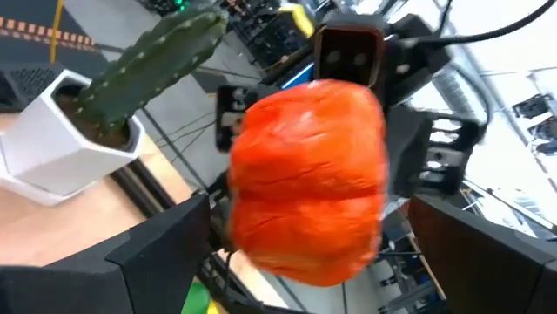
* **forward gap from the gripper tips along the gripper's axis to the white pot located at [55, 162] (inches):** 8.8
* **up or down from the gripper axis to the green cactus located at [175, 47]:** up
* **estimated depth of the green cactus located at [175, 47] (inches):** 12.3
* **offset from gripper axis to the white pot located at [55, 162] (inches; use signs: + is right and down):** -11.4, 2.6
